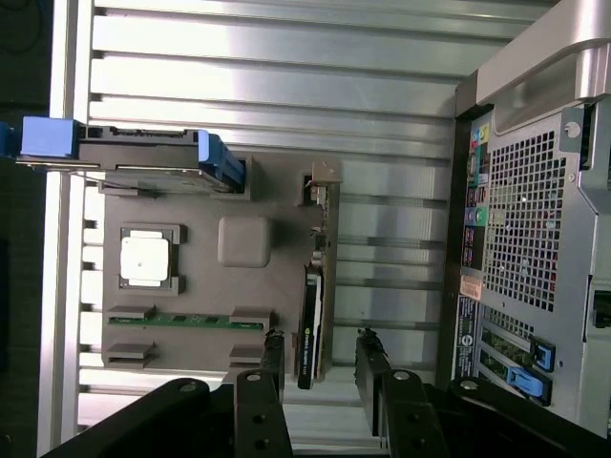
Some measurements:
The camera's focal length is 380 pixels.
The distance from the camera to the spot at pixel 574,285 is 204 mm.
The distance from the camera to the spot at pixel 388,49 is 353 mm.
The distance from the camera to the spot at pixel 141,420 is 86 mm.
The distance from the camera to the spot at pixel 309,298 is 279 mm.
